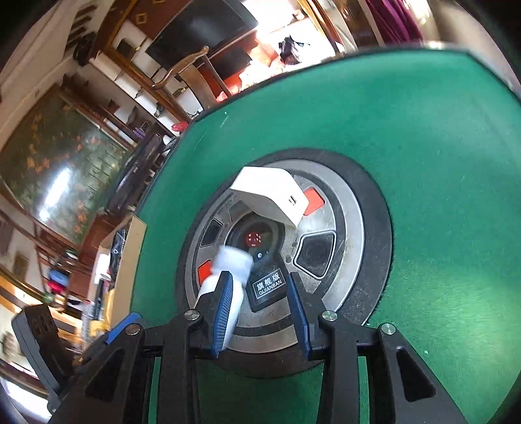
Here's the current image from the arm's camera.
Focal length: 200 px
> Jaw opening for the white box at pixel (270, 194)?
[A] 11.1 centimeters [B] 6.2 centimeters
B
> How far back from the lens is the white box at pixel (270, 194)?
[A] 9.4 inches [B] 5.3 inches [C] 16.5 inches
B
